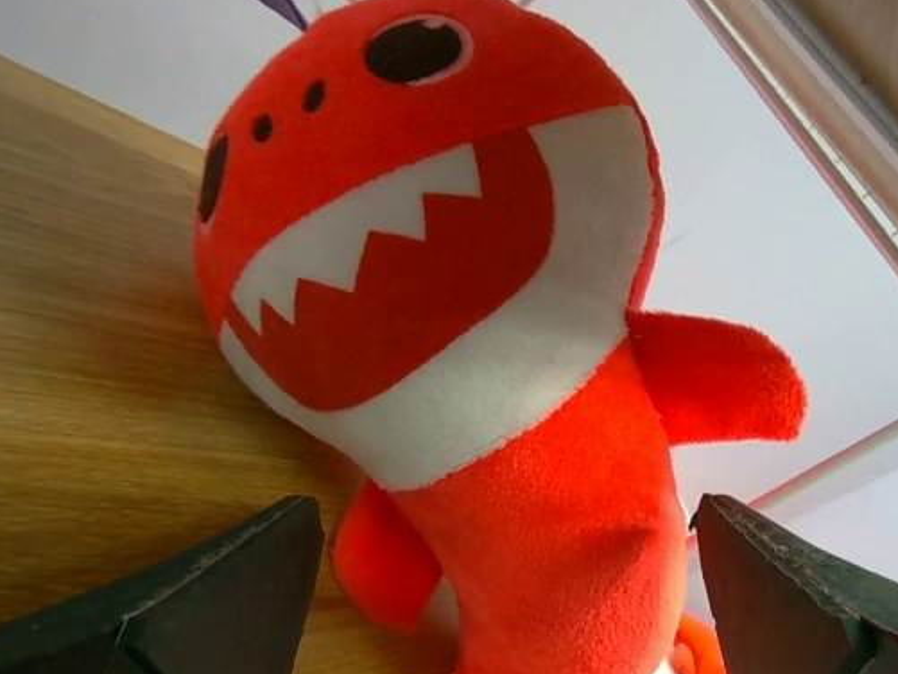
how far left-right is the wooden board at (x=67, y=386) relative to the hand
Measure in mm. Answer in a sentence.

I need to move sideways to line up with the wooden board at (x=67, y=386), and the move is 94 millimetres to the left.

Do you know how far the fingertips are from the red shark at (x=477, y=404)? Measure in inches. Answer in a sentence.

The gap between the jaw tips and the red shark at (x=477, y=404) is about 1.0 inches.

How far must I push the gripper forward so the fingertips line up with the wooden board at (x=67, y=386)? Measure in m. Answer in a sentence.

The fingertips would draw even with the wooden board at (x=67, y=386) after a forward move of 0.020 metres.

